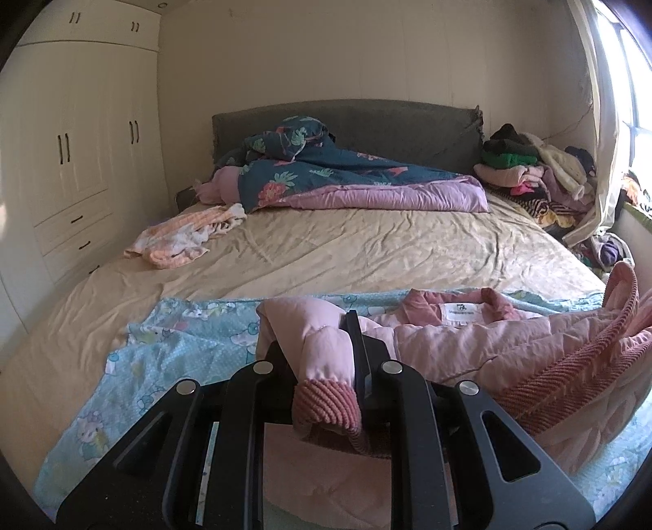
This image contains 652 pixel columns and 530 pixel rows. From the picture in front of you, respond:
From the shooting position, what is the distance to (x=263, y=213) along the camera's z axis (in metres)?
1.141

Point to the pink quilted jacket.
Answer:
[489,347]

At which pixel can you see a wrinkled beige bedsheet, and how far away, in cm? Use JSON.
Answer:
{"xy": [346, 253], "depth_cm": 71.9}

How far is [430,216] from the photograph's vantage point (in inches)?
39.27

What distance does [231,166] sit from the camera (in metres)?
1.328

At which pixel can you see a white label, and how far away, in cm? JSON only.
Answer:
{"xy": [463, 314], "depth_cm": 41.0}

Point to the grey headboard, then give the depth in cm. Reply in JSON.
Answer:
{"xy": [387, 122], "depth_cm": 160.7}

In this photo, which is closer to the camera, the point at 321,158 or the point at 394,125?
the point at 321,158

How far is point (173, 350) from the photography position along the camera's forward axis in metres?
0.370

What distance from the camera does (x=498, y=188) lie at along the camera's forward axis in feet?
4.514

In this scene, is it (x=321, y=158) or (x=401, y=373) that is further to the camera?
(x=321, y=158)

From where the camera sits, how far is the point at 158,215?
6.817ft

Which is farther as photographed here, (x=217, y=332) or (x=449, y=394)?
(x=217, y=332)

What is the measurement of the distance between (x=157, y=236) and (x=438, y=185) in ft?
4.115

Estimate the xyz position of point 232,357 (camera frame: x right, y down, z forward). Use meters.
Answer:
(-0.153, 0.162, 0.372)

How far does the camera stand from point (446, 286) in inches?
21.48

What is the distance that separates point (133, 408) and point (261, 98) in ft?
7.173

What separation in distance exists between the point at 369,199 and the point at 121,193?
2.009 metres

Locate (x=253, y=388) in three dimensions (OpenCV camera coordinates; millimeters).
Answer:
(-22, 39, 66)

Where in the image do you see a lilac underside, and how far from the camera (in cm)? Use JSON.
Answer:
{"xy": [366, 197], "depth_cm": 105.8}

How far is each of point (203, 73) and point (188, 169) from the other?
3.164 feet

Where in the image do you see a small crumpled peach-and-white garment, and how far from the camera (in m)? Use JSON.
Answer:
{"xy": [183, 241], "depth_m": 0.790}

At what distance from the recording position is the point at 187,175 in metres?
2.092
